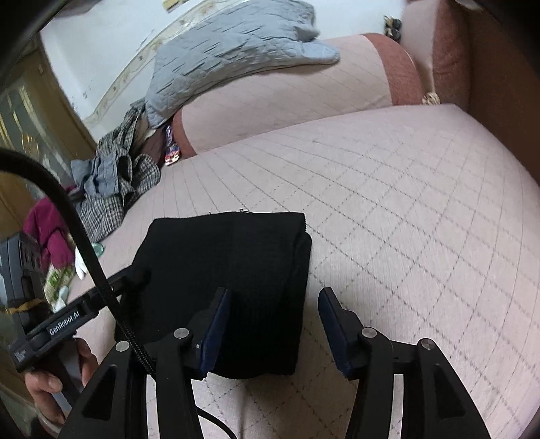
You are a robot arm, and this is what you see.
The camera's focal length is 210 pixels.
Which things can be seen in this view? The view contains a folded black cloth item, a folded grey cloth item, checked fabric, maroon fabric, a cushion-like object, a pale patterned surface, a person's hand and black gripper parts.
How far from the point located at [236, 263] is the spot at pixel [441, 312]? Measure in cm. 16.2
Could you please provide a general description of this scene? A folded black cloth item lies on a pale, patterned surface in front of black gripper parts. A folded grey cloth item rests on a cushion-like object behind it, while checked and maroon fabrics are gathered at the left. A person's hand is visible near the lower left corner.
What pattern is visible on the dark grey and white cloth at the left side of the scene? A checked or plaid pattern
